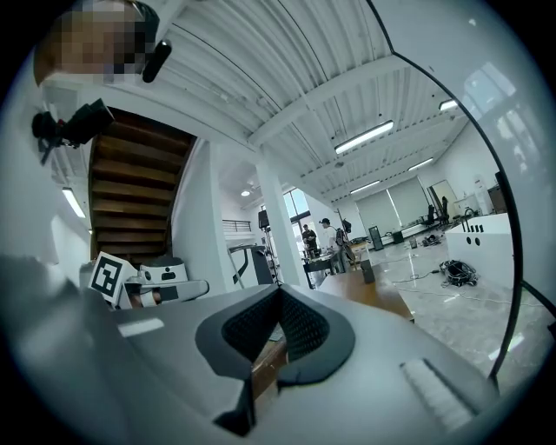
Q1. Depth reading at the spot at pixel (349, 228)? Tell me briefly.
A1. Maybe 2.48 m.

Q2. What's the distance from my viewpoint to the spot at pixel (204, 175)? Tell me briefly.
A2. Approximately 1.37 m.

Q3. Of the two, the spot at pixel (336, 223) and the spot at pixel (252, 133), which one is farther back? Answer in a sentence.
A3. That would be the spot at pixel (336, 223).

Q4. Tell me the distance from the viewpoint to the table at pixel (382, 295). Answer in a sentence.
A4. The camera is 0.57 m from the table at pixel (382, 295).

